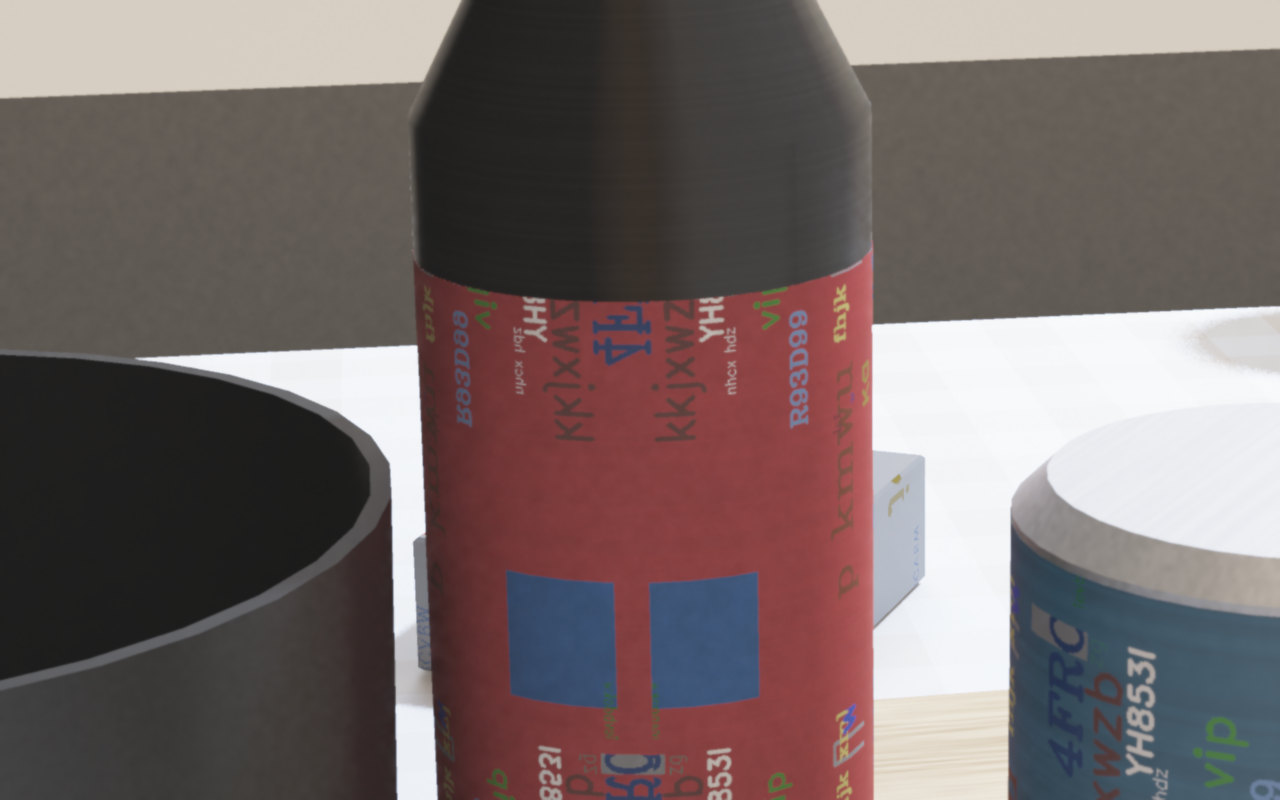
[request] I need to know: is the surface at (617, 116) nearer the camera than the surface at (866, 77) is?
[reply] yes
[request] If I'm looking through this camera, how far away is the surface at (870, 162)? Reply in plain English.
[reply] I'd say 460 mm.
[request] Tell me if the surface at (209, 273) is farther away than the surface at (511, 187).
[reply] yes
